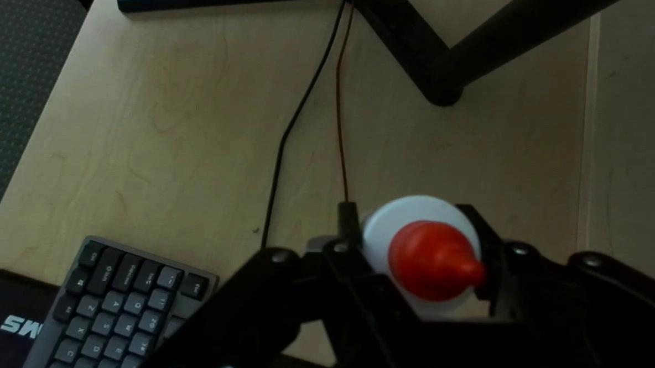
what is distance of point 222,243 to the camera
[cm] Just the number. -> 39.5
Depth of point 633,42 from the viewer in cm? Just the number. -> 47.2
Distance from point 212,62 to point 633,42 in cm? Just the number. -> 48.8
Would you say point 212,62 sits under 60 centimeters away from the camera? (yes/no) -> Yes
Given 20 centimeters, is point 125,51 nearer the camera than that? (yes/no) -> No
